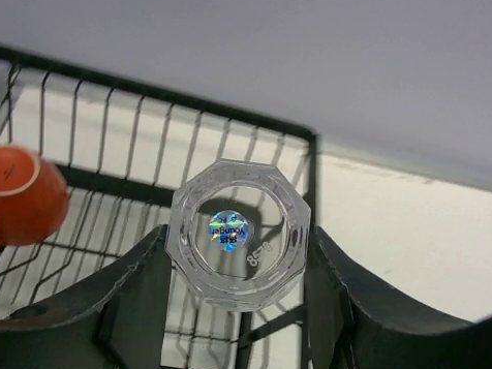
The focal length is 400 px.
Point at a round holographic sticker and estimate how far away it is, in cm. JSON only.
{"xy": [225, 227], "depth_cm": 15.5}
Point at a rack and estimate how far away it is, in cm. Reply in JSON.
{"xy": [181, 142], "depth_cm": 58.6}
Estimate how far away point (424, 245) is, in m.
0.622
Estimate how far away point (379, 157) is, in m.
0.694
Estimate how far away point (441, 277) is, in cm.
60.3
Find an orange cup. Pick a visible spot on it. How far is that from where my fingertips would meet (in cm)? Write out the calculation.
Where the fingertips would meet: pixel (237, 253), depth ≈ 14.8 cm
Orange cup: pixel (16, 193), depth ≈ 24.4 cm
Ahead = object depth − fingertip depth = 24.4 − 14.8 = 9.6 cm
Right of the fingertips ≈ -14.1 cm
Down from the fingertips ≈ -2.0 cm
Straight-line distance = √(ahead² + right² + down²) = √(9.6² + (-14.1)² + (-2.0)²) = 17.2 cm
